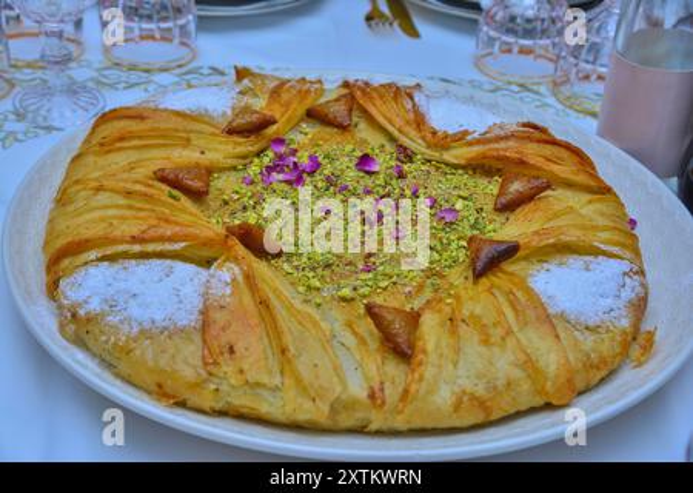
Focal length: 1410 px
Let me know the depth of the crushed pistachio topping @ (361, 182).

92.7 centimeters

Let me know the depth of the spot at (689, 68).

102.5 centimeters

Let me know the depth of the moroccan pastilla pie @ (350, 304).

81.5 centimeters

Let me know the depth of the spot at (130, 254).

82.3 centimeters

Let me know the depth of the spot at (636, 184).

97.1 centimeters

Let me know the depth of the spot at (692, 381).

83.6 centimeters

